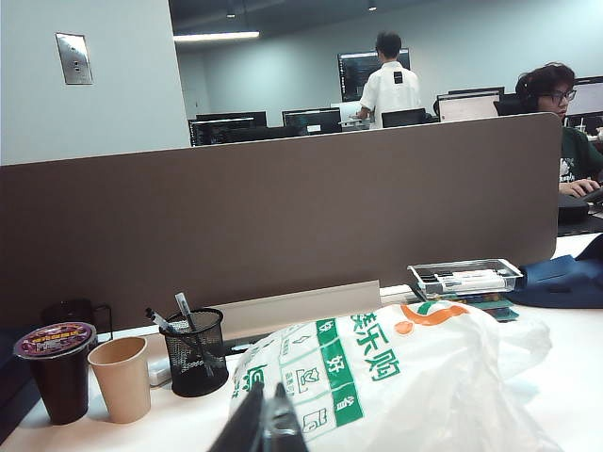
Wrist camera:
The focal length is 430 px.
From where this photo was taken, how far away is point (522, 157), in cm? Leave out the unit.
87.3
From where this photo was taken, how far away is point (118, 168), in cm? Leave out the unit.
73.3
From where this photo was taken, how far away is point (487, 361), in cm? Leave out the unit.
30.9
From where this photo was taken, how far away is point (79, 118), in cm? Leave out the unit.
198.7
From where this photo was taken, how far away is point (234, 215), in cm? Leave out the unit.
78.7
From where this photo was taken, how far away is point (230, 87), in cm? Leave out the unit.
544.8
